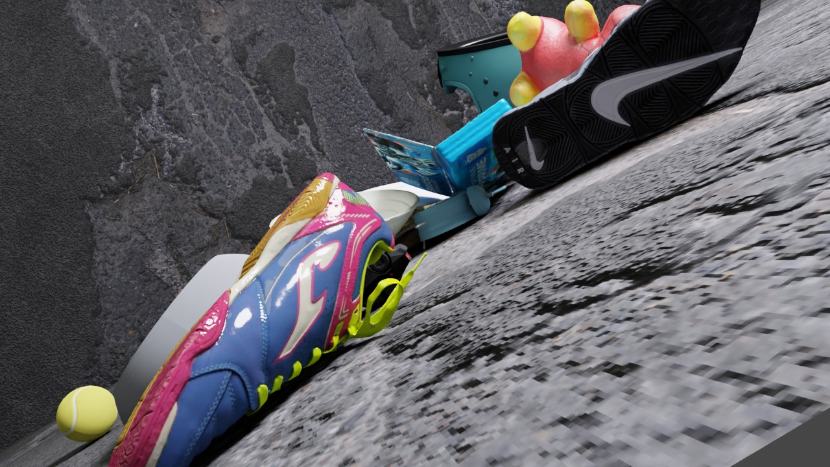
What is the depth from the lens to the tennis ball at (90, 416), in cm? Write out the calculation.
Edge pixels: (56, 414), (118, 414)
Physical size across the line of sight ≈ 7.5 cm
Apparent size = 118 - 56 = 62 px
Focal length ≈ 600 px
Distance from the camera = focal length * physical size / apparent size = 600 * 7.5 / 62 = 72.6 cm
